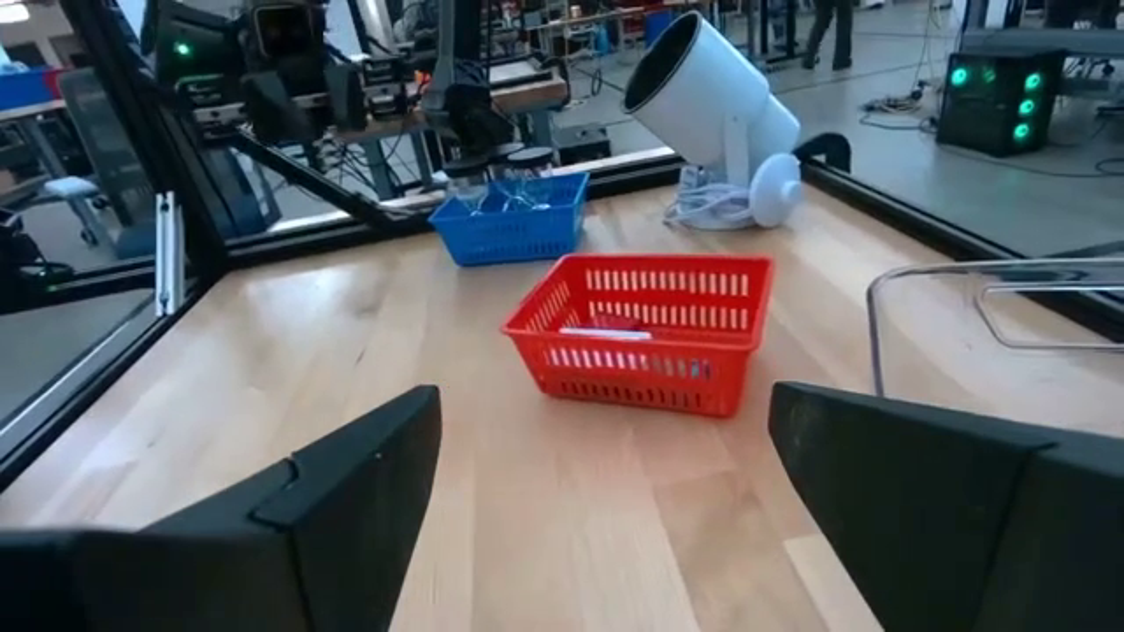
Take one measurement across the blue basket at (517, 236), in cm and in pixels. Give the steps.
True size ≈ 14.6 cm
Edge pixels: (437, 230), (582, 213)
Size in the image = √((582 − 437)² + (230 − 213)²) = 146 px
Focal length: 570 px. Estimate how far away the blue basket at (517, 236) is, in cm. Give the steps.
Distance = focal length × true size / size in the image = 570 × 14.6 / 146 = 57.0 cm
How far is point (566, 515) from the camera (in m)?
0.290
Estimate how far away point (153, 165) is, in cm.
64.1
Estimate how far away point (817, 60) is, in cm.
494.1
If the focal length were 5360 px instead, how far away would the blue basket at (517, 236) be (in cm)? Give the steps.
Distance = focal length × true size / size in the image = 5360 × 14.6 / 146 = 536.0 cm
